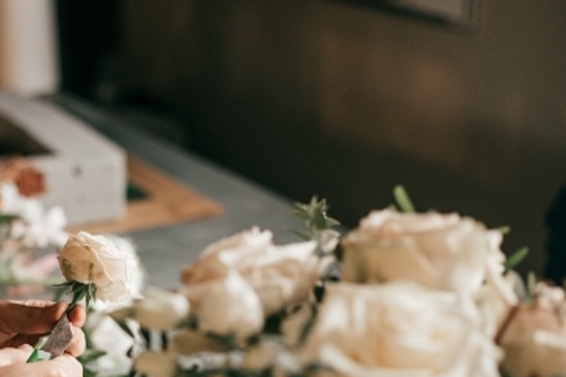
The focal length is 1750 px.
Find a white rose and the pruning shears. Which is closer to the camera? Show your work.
White rose: at (401, 357), depth ≈ 87.9 cm
Pruning shears: at (38, 354), depth ≈ 121.3 cm
Comparison: 87.9 < 121.3
Closer: white rose
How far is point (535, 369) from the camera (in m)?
0.912
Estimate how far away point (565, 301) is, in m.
0.940
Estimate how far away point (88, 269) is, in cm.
122.9
